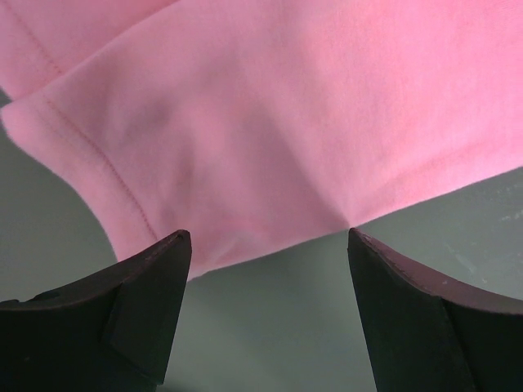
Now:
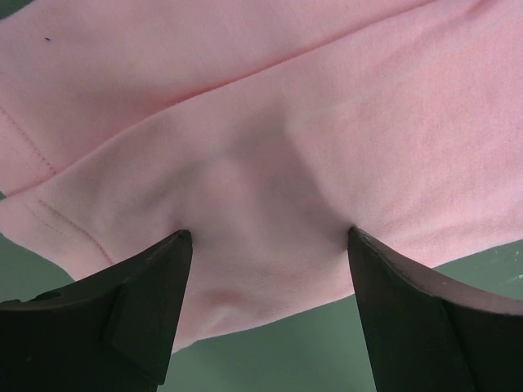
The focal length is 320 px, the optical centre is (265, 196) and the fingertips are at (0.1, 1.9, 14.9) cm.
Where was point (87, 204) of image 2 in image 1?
[96, 111]
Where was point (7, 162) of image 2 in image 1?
[15, 63]
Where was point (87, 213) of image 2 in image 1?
[97, 122]
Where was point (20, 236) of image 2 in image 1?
[28, 143]
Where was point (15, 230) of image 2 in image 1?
[23, 136]
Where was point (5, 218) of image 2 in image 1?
[13, 121]
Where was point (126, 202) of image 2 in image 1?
[136, 111]
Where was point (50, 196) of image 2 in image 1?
[58, 97]
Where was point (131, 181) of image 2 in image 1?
[140, 88]
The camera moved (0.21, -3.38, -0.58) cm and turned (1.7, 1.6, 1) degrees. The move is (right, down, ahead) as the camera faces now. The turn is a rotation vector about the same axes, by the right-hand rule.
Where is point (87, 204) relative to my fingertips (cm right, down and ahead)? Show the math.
In image 1: (96, 111)
Lens distortion: small
Corrected for the turn = (96, 111) rotated by (-1.7, -1.6, -1) degrees = (84, 123)
Disparity in y = 123 - 204 = -81 px
Pixels from centre = 123 - 196 = -73 px
Depth = (focal length × move down - pixels from centre × move ahead) / disparity = (320 × (-3.38) - (-73) × (-0.58)) / (-81) = (-1081.6 - 42.34) / (-81) = -1123.94 / (-81) = 13.9 cm
Right of the camera = (x - centre x) × depth / focal length = (87 - 265) × 13.9 / 320 = -7.7 cm
Down from the camera = (y - centre y) × depth / focal length = (204 - 196) × 13.9 / 320 = 0.3 cm
From the fingertips = (right, down, depth) - fingertips = (-7.7, 0.3, 13.9) - (0.1, 1.9, 14.9) = (-7.8, -1.6, -1.0) cm
Would closing now pinch that exact spot? no
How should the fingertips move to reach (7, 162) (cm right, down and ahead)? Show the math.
In image 1: (15, 63)
Lens distortion: small
Corrected for the turn = (15, 63) rotated by (-1.7, -1.6, -1) degrees = (1, 76)
Disparity in y = 76 - 162 = -86 px
Pixels from centre = 76 - 196 = -120 px
Depth = (focal length × move down - pixels from centre × move ahead) / disparity = (320 × (-3.38) - (-120) × (-0.58)) / (-86) = (-1081.6 - 69.6) / (-86) = -1151.2 / (-86) = 13.4 cm
Right of the camera ≈ -11.0 cm
Down from the camera ≈ -1.5 cm
From the fingertips = (right, down, depth) - fingertips = (-11.0, -1.5, 13.4) - (0.1, 1.9, 14.9) = (-11.1, -3.4, -1.5) cm
Would closing now pinch that exact spot? no
